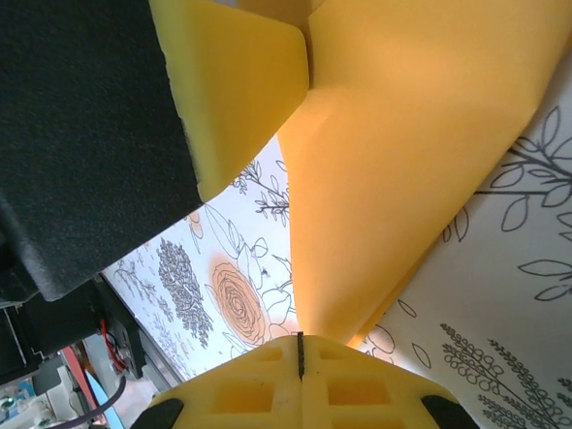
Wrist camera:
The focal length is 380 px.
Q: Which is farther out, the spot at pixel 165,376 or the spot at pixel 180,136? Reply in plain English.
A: Of the two, the spot at pixel 165,376 and the spot at pixel 180,136, the farther is the spot at pixel 165,376.
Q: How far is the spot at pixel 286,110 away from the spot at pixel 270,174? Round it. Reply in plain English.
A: A string stretched from the spot at pixel 286,110 to the spot at pixel 270,174 would measure 3 cm.
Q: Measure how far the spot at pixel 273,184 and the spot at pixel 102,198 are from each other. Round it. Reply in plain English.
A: The straight-line distance between the spot at pixel 273,184 and the spot at pixel 102,198 is 6 cm.
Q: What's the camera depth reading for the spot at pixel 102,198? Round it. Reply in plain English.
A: The spot at pixel 102,198 lies at roughly 6 cm from the camera.
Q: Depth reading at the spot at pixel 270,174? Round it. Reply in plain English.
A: In camera coordinates, the spot at pixel 270,174 has a depth of 11 cm.
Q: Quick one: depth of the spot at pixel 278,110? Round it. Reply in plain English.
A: The spot at pixel 278,110 lies at roughly 8 cm from the camera.
